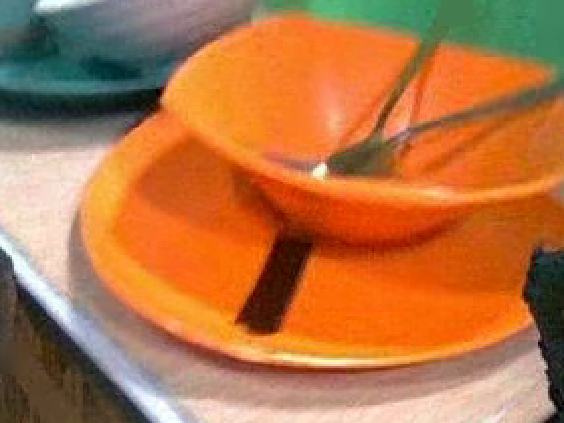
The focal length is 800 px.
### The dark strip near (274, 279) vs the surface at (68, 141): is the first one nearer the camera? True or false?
true

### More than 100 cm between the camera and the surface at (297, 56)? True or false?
false

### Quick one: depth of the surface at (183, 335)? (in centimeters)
27.3 cm

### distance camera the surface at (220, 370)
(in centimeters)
27.7 cm

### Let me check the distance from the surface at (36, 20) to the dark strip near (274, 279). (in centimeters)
26.5 cm

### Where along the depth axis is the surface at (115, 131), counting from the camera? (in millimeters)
429 mm

